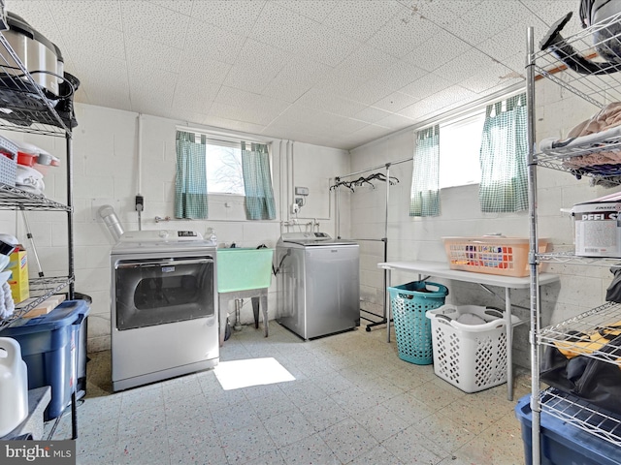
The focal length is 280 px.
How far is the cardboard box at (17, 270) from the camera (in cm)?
117.4
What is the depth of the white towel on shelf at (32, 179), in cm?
115.3
